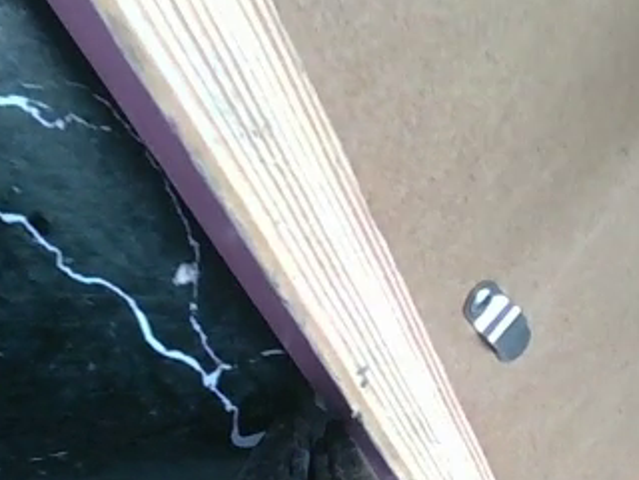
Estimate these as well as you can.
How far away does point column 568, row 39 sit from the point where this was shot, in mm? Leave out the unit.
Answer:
134
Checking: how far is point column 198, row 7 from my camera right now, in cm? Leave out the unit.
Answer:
10
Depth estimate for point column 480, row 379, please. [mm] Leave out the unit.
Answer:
156
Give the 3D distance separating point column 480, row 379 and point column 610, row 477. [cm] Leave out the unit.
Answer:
8
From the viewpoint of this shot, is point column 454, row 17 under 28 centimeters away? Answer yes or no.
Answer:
Yes.
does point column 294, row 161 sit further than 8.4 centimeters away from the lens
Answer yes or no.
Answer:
Yes.
